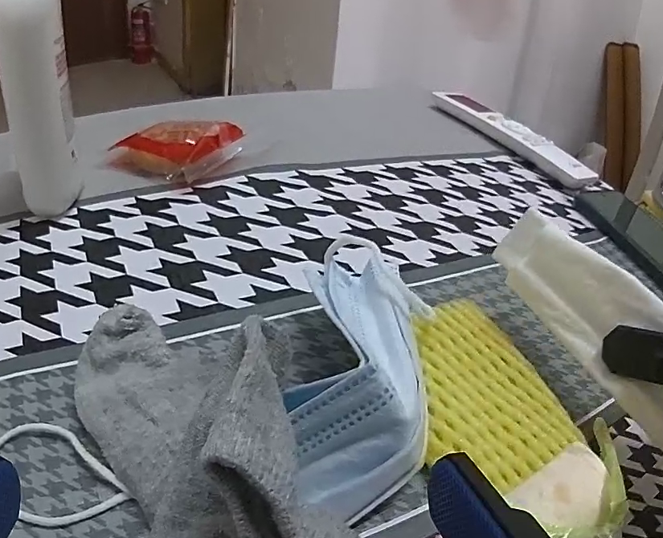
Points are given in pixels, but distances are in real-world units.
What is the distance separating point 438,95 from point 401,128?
0.322 ft

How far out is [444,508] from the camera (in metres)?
0.101

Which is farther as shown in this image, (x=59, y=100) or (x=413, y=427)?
(x=59, y=100)

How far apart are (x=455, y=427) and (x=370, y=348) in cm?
5.0

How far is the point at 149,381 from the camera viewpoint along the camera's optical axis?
156 millimetres

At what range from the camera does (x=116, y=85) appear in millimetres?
2732

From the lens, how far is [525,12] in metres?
1.473

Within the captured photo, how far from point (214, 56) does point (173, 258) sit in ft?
8.602

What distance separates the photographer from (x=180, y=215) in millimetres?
271

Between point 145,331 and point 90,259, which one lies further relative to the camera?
point 90,259

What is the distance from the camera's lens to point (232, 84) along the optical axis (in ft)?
6.607

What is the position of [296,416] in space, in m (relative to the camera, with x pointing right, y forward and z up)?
(-0.010, 0.145, -0.044)

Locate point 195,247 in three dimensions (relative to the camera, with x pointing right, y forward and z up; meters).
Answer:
(-0.070, 0.252, 0.012)

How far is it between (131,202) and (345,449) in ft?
0.672

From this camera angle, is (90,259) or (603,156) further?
(603,156)

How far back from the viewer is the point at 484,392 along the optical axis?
0.614 ft

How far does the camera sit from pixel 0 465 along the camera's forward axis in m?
0.082

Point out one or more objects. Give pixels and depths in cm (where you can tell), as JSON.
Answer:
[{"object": "red snack packet", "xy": [179, 144], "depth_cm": 29.8}, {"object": "grey sock", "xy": [218, 446], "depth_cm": 8.5}, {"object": "pump bottle", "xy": [34, 77], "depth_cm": 20.8}, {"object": "yellow mesh sponge", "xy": [484, 388]}, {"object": "blue face mask", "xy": [363, 398], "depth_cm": 14.1}]
